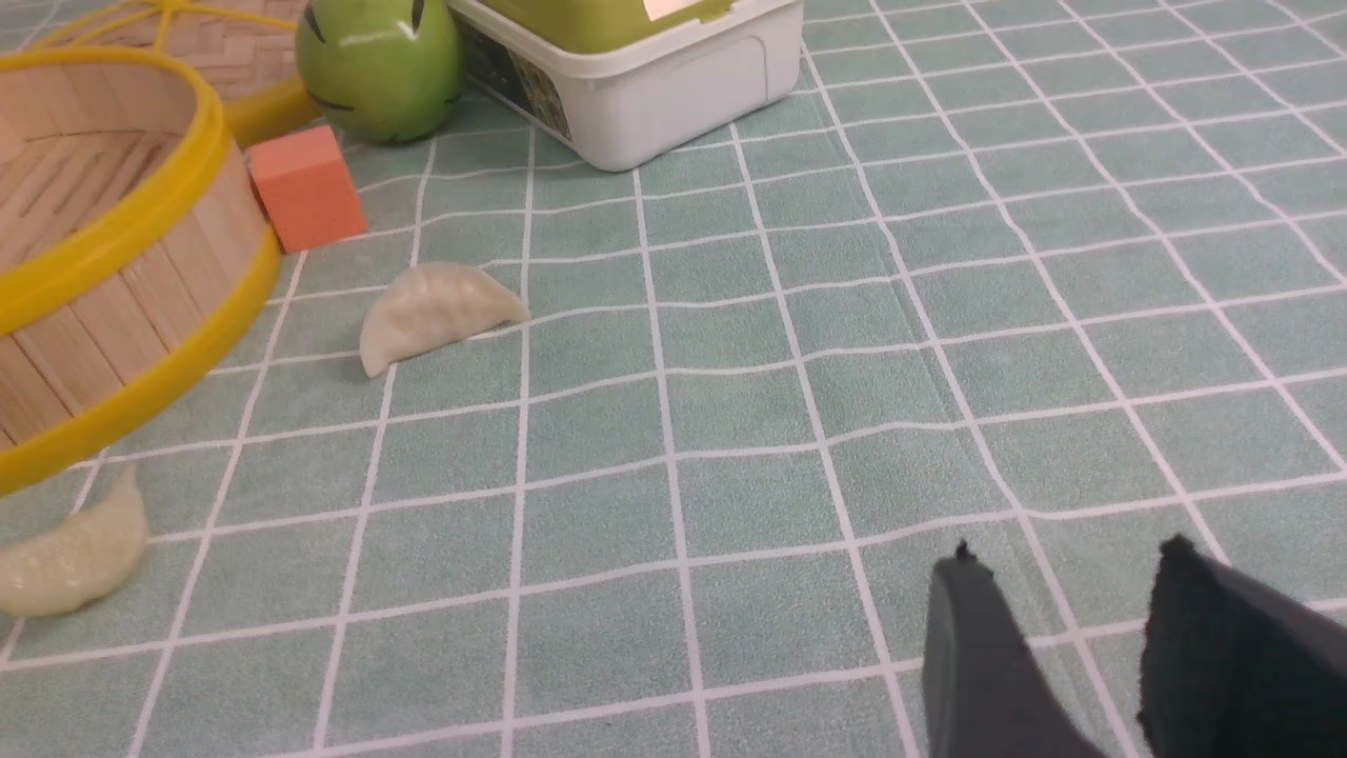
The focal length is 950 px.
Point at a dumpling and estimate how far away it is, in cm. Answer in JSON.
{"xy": [442, 303], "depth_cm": 34.3}
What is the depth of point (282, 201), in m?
0.391
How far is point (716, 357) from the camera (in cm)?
33.1
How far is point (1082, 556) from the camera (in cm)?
25.8
